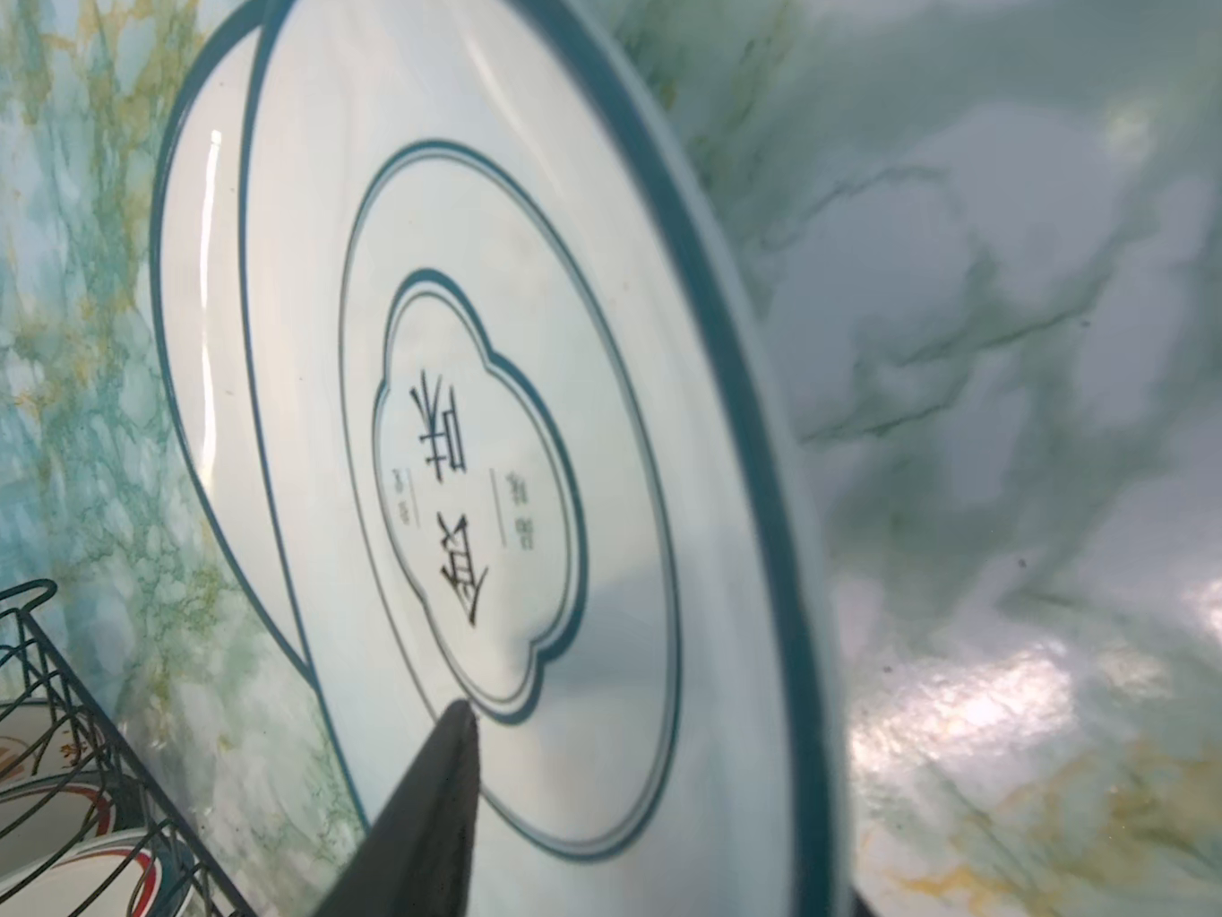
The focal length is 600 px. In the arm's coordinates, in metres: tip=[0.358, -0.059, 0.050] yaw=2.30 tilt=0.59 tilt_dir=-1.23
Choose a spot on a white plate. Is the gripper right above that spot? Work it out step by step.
White plate: at (193, 218)
Spot straight below the gripper: (679, 599)
Gap right in the picture ≈ -0.155 m
Gap up in the picture ≈ 0.074 m
Picture right, in the arm's axes = (cos(yaw), sin(yaw)) = (cos(2.30), sin(2.30)) = (-0.666, 0.746)
Picture up, in the arm's axes = (-sin(yaw), cos(yaw)) = (-0.746, -0.666)
Move = gap right × picture right + gap up × picture up = -0.155 × (-0.666, 0.746) + 0.074 × (-0.746, -0.666) = (0.048, -0.165) m
Goal = tip + move = (0.358, -0.059) + (0.048, -0.165) = (0.406, -0.224) m
Distance to move = √(0.048² + (-0.165)²) = 0.172 m
Lined up (within 0.02 m)? 0.172 ≥ 0.02, so no
